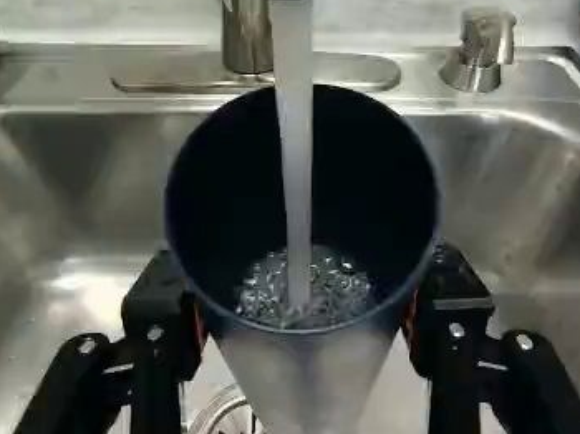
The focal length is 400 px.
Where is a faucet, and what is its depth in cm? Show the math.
Pixel: (473, 65)
Edge pixels: (460, 41), (511, 62)
Size in pixels = sqrt((511 - 460)^2 + (62 - 41)^2) = 55 px
True size ≈ 4.4 cm
Distance = focal length * true size / size in pixels = 400 * 4.4 / 55 = 32.0 cm
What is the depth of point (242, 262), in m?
0.179
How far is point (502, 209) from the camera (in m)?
0.350
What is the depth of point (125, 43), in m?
0.408
